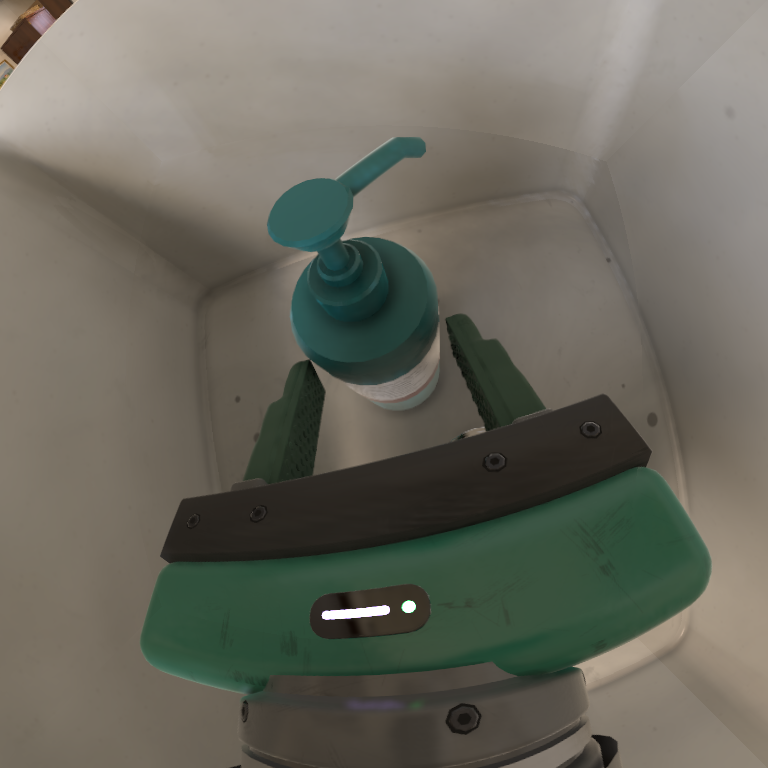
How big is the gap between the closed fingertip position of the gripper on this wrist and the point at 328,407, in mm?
138

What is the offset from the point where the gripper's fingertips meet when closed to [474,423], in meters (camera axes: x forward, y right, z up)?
(0.102, 0.073, -0.045)

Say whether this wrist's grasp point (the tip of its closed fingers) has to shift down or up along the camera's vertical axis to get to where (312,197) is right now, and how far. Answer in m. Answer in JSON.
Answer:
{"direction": "up", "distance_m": 0.039}

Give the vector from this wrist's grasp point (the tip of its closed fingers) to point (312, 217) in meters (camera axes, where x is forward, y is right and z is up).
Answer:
(-0.073, -0.018, 0.031)

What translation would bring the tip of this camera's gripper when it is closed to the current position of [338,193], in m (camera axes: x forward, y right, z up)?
(-0.073, -0.012, 0.039)

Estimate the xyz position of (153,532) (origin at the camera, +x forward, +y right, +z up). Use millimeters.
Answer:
(194, -180, -116)

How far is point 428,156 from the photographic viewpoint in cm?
22.5

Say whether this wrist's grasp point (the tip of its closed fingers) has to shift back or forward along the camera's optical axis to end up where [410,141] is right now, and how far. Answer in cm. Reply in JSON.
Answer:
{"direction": "back", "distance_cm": 6.9}

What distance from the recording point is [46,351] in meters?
0.138

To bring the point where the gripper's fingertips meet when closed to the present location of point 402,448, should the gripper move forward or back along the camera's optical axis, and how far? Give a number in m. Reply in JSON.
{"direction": "forward", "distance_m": 0.108}

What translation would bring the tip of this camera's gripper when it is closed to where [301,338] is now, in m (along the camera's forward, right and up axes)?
(-0.017, -0.034, 0.006)

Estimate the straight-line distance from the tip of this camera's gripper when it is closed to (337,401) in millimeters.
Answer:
134

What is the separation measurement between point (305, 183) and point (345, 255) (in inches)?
1.12

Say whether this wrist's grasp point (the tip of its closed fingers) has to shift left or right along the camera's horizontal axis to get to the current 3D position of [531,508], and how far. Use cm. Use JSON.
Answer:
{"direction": "right", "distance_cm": 2.6}

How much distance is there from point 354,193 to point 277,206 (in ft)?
0.074

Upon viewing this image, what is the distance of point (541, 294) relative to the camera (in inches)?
10.33

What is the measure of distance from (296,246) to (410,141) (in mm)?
50

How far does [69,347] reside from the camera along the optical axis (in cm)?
15.9

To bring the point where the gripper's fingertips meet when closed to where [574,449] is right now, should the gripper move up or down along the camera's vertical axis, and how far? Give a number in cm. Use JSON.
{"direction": "down", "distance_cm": 2.5}

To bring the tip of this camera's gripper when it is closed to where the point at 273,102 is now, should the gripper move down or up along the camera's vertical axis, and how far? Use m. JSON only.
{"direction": "up", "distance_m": 0.171}
